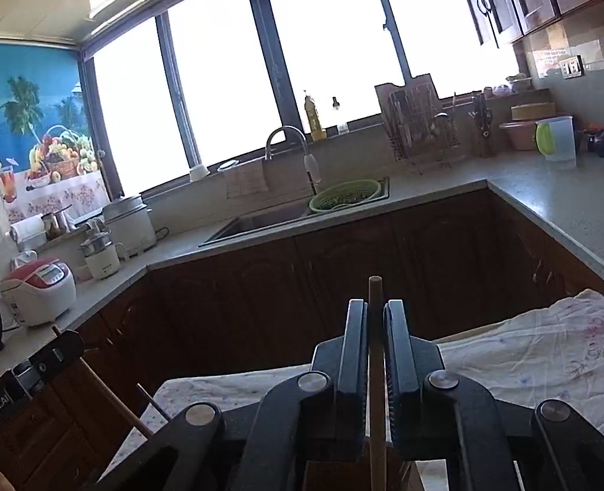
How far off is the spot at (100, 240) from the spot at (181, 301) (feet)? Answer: 1.6
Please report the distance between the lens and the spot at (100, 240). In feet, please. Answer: 5.0
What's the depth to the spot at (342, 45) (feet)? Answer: 5.6
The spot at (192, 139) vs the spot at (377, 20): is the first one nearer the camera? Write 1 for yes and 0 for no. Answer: 0
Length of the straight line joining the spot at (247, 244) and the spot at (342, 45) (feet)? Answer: 3.8
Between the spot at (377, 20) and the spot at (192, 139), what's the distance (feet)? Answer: 4.1
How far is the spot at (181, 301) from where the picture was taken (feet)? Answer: 5.0
